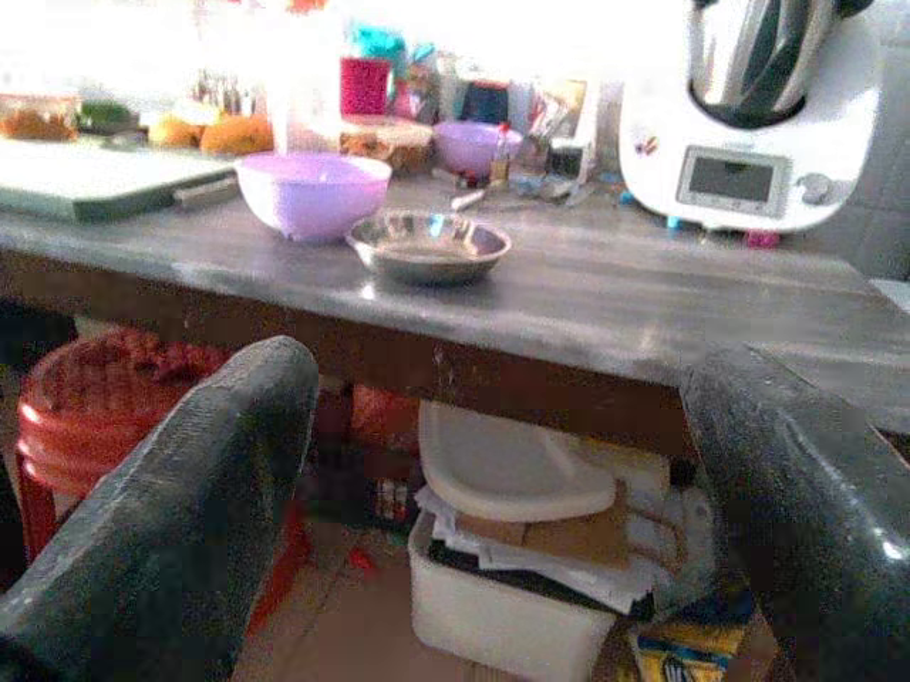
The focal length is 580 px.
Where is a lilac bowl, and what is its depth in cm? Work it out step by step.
Location: (314, 193)
Endpoints: (242, 196), (386, 196)
Span in the image = 386 - 242 = 144 px
Actual span ≈ 12.7 cm
Distance from the camera = focal length · actual span / span in the image = 580 · 12.7 / 144 = 51.2 cm
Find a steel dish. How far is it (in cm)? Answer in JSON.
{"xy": [430, 246], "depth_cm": 51.5}
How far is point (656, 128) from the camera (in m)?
0.742
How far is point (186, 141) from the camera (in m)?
0.809
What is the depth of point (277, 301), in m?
0.443
